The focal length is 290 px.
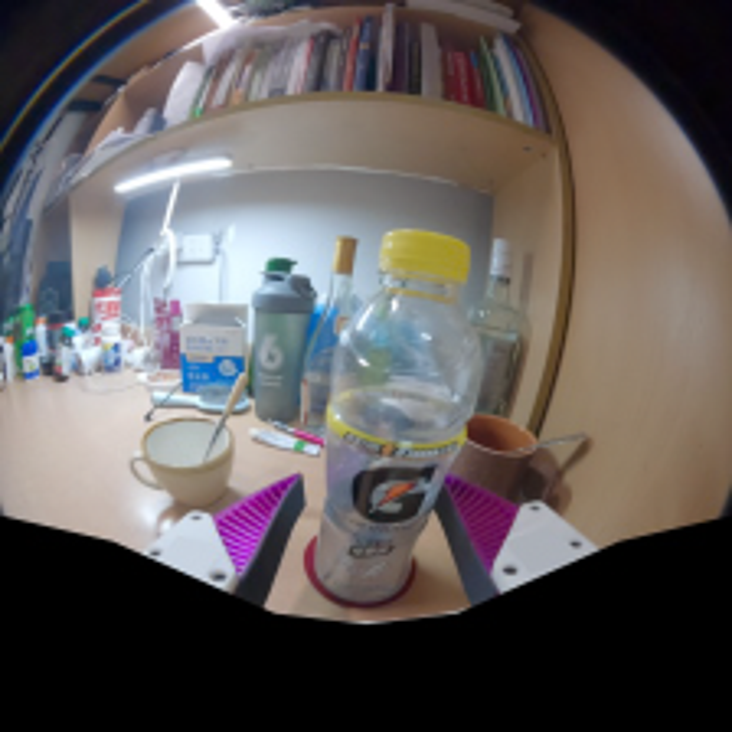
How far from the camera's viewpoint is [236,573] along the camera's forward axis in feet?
0.199

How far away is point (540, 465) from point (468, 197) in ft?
2.028

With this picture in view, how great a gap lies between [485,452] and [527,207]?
0.362 meters

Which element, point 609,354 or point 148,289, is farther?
point 148,289

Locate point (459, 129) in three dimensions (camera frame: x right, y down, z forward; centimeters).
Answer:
(12.3, -31.5, 26.5)

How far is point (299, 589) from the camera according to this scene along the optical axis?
0.164m

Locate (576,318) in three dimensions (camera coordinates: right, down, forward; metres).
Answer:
(0.241, -0.053, 0.260)

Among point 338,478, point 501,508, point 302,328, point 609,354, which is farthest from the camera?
point 302,328

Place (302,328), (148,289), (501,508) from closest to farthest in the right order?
(501,508), (302,328), (148,289)

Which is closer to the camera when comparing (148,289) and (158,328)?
(158,328)

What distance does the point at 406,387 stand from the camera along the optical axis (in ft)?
0.331

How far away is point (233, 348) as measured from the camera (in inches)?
18.41

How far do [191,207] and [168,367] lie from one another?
0.468 metres

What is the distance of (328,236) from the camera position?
64.3 cm

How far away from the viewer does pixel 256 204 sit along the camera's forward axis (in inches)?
24.35

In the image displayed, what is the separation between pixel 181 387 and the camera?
0.460 metres

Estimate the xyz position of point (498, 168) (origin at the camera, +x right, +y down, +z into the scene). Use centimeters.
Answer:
(22.0, -33.0, 35.5)

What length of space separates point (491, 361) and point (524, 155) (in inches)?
12.50

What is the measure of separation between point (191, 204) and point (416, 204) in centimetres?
63.2

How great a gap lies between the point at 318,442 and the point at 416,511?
0.278 meters

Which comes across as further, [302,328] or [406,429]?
[302,328]

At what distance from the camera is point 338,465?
120 millimetres

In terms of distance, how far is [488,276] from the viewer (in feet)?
2.099
